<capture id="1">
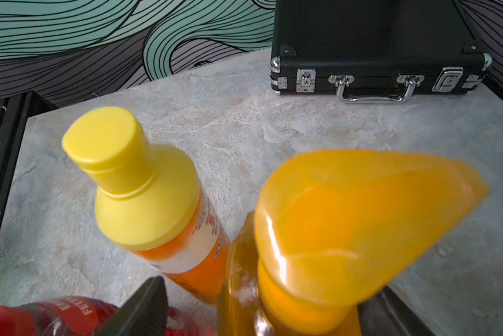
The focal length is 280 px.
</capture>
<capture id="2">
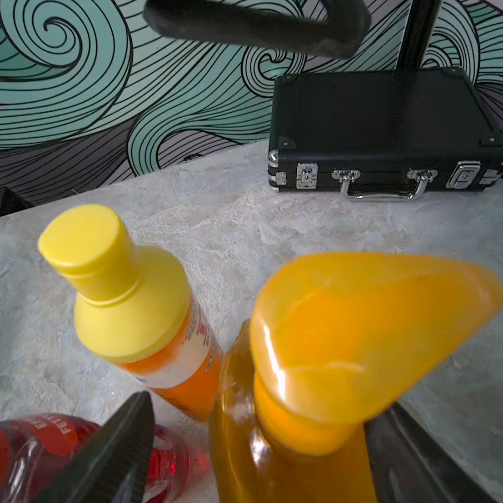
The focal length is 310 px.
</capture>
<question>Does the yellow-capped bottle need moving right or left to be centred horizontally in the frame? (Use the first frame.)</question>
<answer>Right.</answer>
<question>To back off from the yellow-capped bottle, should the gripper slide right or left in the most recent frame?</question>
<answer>Right.</answer>
